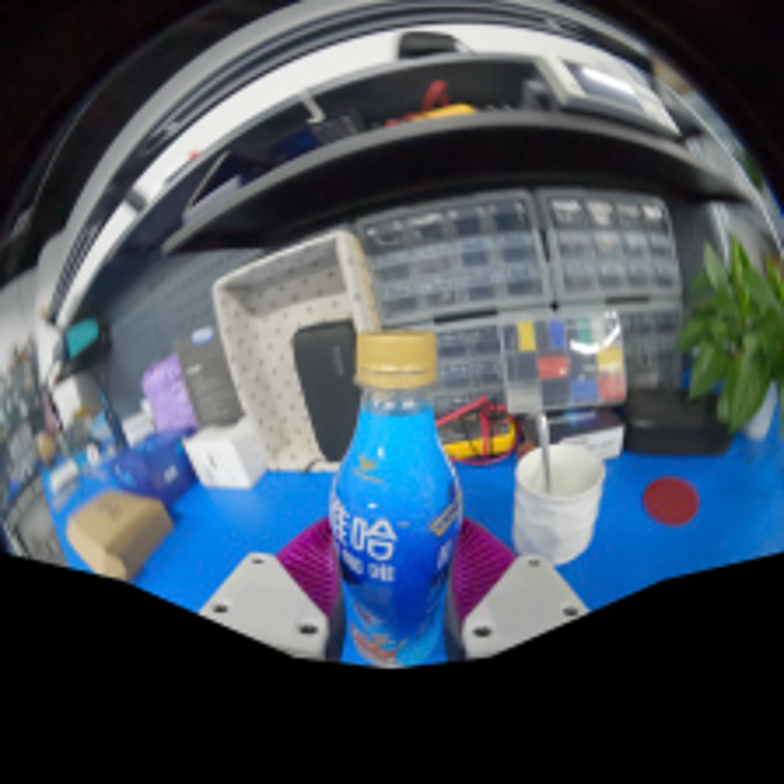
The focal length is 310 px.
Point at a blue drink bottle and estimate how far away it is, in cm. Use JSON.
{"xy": [393, 526], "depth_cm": 9.3}
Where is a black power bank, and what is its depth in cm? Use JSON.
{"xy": [309, 351], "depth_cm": 41.8}
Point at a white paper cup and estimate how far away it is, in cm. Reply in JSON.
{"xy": [558, 502], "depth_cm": 19.2}
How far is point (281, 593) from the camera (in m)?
0.072
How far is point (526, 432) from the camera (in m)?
0.385
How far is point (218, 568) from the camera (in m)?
0.293
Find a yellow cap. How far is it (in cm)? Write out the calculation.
Location: (397, 358)
Edges: (358, 360), (435, 360)
Size in the image = 435 − 358 = 77 px
True size ≈ 2.5 cm
Depth = focal length × true size ÷ size in the image = 310 × 2.5 ÷ 77 = 10.1 cm
